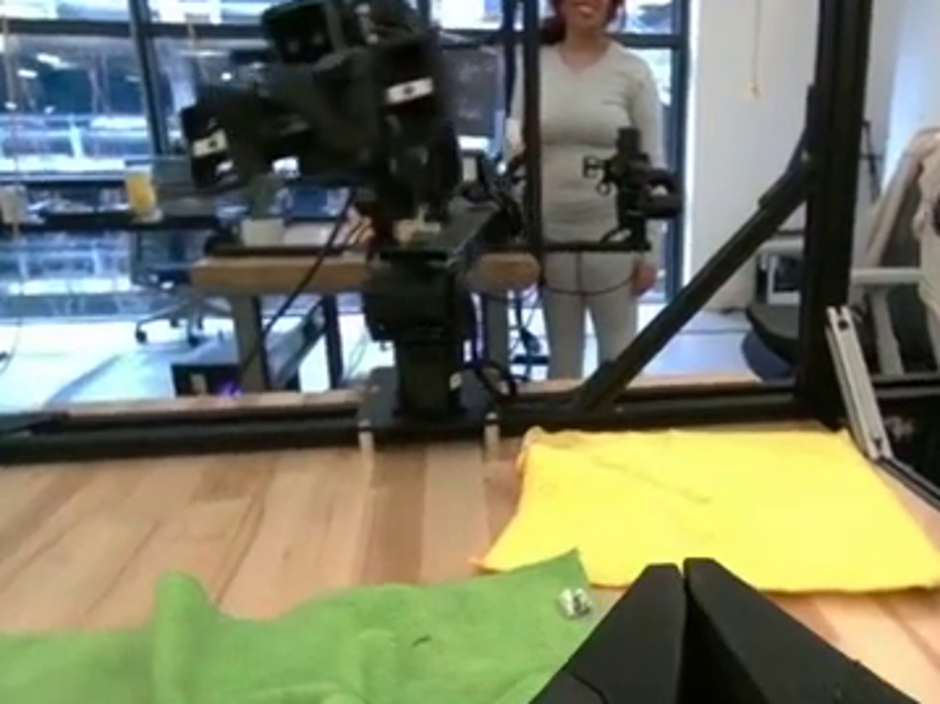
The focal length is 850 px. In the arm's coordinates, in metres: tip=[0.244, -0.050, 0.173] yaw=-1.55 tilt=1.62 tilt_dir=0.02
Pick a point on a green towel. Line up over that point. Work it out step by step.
Green towel: at (383, 679)
Going straight down, the gripper lands: below the picture
Offset right in the picture ≈ -0.110 m
Offset up in the picture ≈ 0.254 m
Picture right, in the arm's axes = (cos(yaw), sin(yaw)) = (cos(-1.55), sin(-1.55)) = (0.021, -1.000)
Picture up, in the arm's axes = (-sin(yaw), cos(yaw)) = (1.000, 0.021)
Move = offset right · picture right + offset up · picture up = -0.110 · (0.021, -1.000) + 0.254 · (1.000, 0.021) = (0.252, 0.115) m
New position = tip + move = (0.244, -0.050) + (0.252, 0.115) = (0.496, 0.065) m
Length of the move = √(0.252² + 0.115²) = 0.277 m
Already lined up (within 0.02 m)? 0.277 ≥ 0.02, so no
